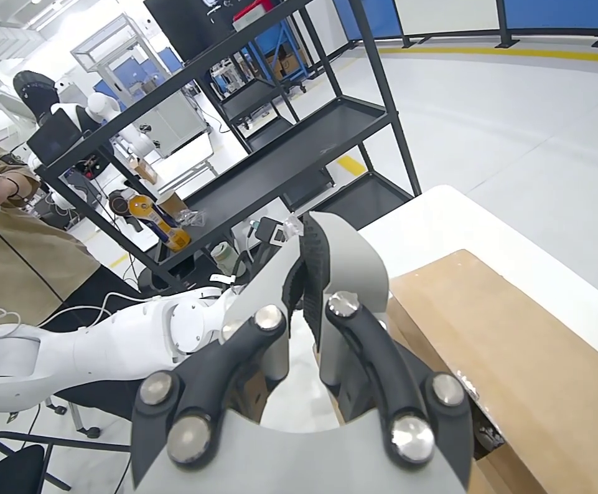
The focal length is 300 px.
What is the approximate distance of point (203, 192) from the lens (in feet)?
3.25

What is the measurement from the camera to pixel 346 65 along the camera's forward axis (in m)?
3.16

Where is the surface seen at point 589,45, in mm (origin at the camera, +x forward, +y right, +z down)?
(1530, 1804, -1235)

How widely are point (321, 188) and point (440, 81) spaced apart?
1.30 metres

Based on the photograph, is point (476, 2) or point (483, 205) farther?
point (476, 2)

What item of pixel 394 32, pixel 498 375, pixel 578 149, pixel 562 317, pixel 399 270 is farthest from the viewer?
pixel 394 32

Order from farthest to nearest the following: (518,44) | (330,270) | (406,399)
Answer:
1. (518,44)
2. (330,270)
3. (406,399)

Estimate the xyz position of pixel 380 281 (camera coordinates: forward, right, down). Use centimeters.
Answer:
(9.5, 2.5, 1.2)

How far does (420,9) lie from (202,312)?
312.2 centimetres

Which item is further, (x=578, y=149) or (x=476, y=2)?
(x=476, y=2)

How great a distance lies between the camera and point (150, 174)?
68.44 inches

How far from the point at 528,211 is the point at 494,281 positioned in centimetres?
104.9

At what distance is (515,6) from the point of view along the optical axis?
1.71m

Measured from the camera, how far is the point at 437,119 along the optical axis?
1757 mm

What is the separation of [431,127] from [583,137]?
759mm

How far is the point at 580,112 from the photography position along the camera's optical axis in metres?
1.27

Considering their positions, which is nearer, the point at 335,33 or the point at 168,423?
the point at 168,423

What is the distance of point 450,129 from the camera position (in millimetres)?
1636

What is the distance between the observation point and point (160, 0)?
2815 millimetres

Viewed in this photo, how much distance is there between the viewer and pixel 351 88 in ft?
8.69

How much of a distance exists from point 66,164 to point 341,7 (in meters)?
3.72

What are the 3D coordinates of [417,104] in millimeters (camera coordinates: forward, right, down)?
(1978, 822, -986)

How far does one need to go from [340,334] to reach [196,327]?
1.304 feet
